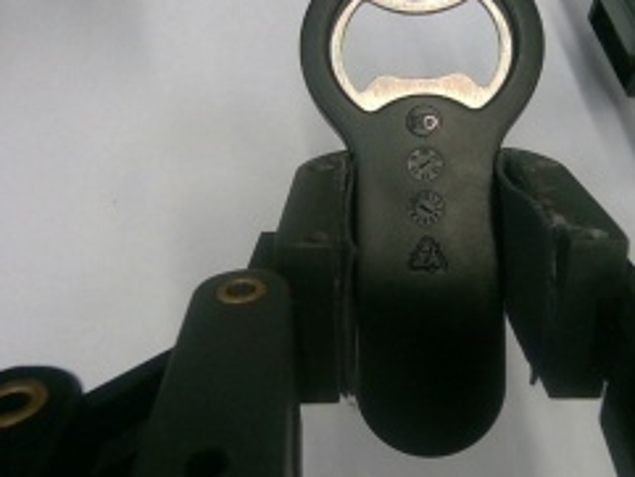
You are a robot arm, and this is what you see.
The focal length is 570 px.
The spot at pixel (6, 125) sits 8.0 inches from the camera.
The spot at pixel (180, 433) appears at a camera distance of 2.1 inches.
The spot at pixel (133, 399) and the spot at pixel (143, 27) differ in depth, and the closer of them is the spot at pixel (133, 399).
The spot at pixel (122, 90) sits 7.6 inches from the camera.
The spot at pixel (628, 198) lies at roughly 5.3 inches from the camera.
